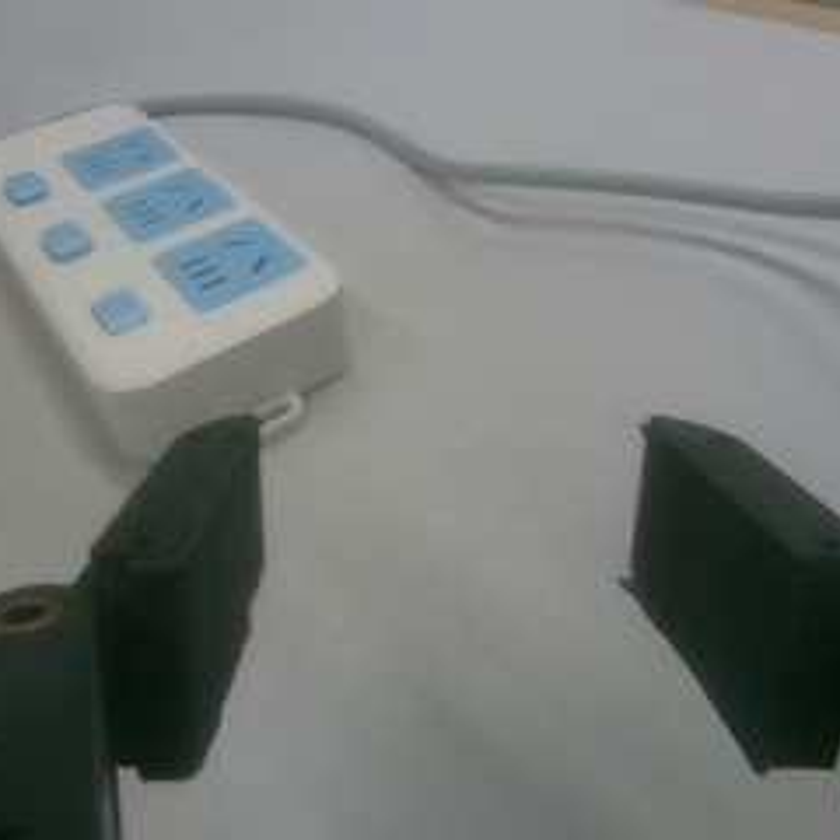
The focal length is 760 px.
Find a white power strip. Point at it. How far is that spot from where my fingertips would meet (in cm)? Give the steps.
Where the fingertips would meet: pixel (443, 464), depth ≈ 11.2 cm
White power strip: pixel (180, 292), depth ≈ 20.4 cm
Ahead = object depth − fingertip depth = 20.4 − 11.2 = 9.2 cm
Right of the fingertips ≈ -6.3 cm
Down from the fingertips ≈ -4.1 cm
Total distance = √(ahead² + right² + down²) = √(9.2² + (-6.3)² + (-4.1)²) = 11.9 cm
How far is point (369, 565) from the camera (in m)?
0.176
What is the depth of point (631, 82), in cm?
34.4
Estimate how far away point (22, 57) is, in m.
0.412
